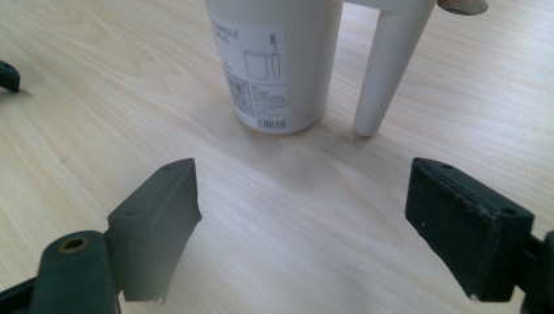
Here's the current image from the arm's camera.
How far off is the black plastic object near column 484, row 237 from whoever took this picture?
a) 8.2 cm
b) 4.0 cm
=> a
